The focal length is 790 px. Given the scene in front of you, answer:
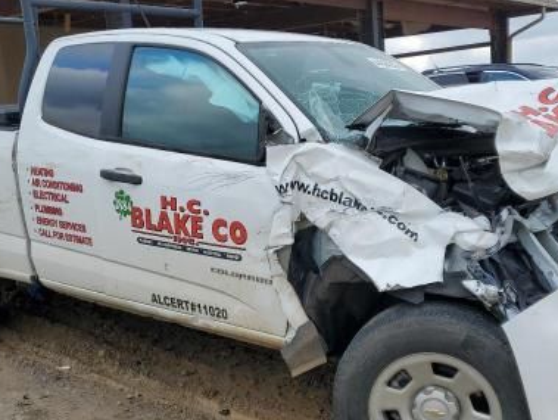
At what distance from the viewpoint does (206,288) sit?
3.77m

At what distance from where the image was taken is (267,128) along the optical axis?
3.59 m

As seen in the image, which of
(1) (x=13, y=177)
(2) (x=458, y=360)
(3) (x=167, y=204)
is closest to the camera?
(2) (x=458, y=360)

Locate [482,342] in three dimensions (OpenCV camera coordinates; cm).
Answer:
(76, 49, 290)

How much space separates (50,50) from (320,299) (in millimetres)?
2435

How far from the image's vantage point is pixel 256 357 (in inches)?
190

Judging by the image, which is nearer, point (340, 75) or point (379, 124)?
point (379, 124)

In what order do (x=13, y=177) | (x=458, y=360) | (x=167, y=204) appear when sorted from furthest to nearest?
(x=13, y=177) → (x=167, y=204) → (x=458, y=360)

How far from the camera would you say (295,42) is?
4.35 m

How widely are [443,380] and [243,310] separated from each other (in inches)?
40.7

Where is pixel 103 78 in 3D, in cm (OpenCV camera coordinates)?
(-94, -70, 433)

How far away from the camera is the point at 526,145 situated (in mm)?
2973

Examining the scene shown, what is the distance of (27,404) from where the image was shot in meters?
4.46

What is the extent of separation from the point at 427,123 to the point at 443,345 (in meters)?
0.93

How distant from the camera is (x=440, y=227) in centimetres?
298

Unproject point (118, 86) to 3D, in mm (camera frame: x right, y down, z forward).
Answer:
(-844, -649, 4245)

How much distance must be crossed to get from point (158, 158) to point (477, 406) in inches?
74.8

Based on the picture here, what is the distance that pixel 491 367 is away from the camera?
9.46 ft

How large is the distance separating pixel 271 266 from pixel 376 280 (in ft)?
1.90

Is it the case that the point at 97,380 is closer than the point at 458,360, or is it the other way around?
the point at 458,360

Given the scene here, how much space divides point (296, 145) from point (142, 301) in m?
1.30

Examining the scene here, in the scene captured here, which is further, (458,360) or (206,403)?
(206,403)

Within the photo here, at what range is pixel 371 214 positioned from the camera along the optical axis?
3122 millimetres
